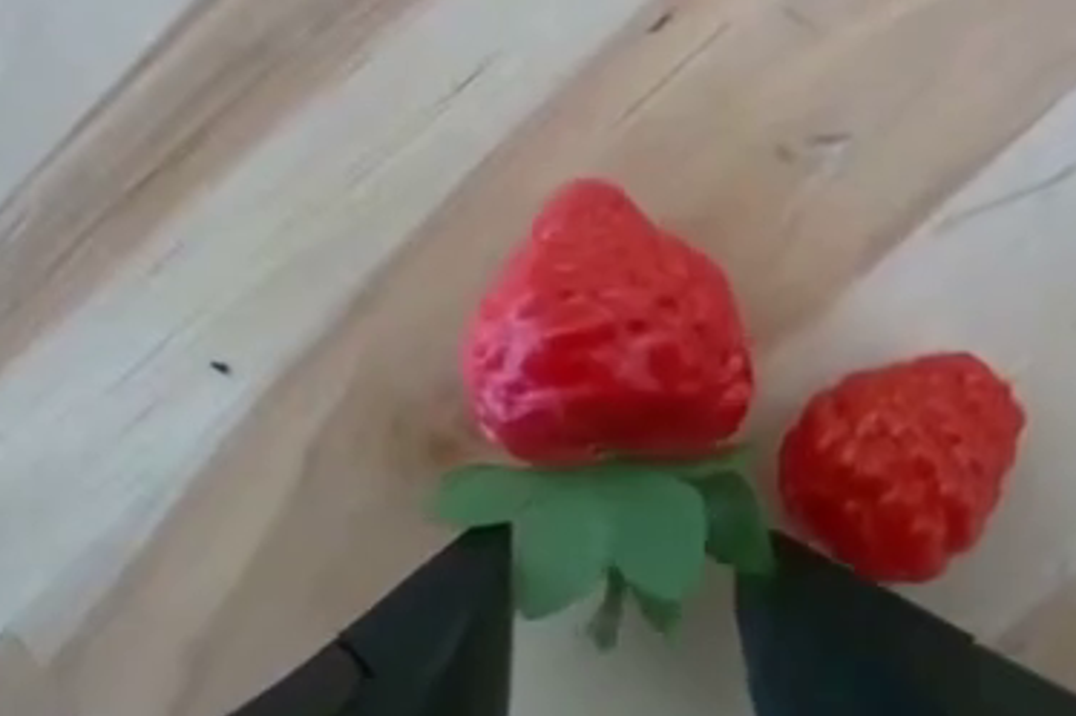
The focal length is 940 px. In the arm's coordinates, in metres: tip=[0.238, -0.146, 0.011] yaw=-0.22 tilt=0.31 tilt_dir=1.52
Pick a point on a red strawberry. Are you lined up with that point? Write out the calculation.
Red strawberry: at (899, 447)
Spot straight below the gripper: (626, 562)
Gap right in the picture ≈ 0.029 m
Gap up in the picture ≈ 0.015 m
Picture right, in the arm's axes = (cos(yaw), sin(yaw)) = (cos(-0.22), sin(-0.22)) = (0.976, -0.218)
Picture up, in the arm's axes = (-sin(yaw), cos(yaw)) = (0.218, 0.976)
Move = gap right × picture right + gap up × picture up = 0.029 × (0.976, -0.218) + 0.015 × (0.218, 0.976) = (0.032, 0.008) m
New position = tip + move = (0.238, -0.146) + (0.032, 0.008) = (0.270, -0.138) m
Length of the move = √(0.032² + 0.008²) = 0.033 m
Lined up (within 0.02 m)? 0.033 ≥ 0.02, so no
